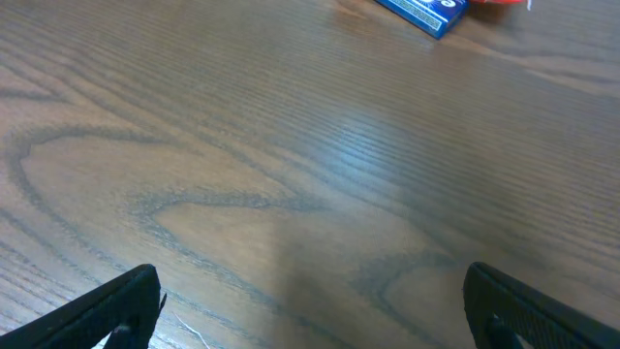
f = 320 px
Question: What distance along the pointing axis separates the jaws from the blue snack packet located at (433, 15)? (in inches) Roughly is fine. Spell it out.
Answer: Eight inches

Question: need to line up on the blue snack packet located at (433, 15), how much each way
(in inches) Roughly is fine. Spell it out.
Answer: Right by four inches; up by three inches

